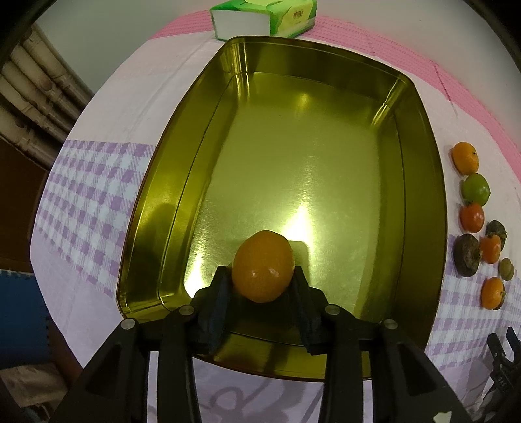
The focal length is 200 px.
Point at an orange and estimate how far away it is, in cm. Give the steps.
Position in the image: (263, 266)
Opposite edges: (249, 299), (277, 233)
Size in the image = sqrt((277 - 249)**2 + (299 - 233)**2) = 72 px
Real size ~ 3.9 cm
Depth = focal length * real size / size in the image = 200 * 3.9 / 72 = 10.8 cm
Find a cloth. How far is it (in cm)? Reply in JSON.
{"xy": [138, 99], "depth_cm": 17.6}
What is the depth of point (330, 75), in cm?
14.9
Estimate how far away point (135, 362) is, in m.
0.047
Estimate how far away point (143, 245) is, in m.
0.101
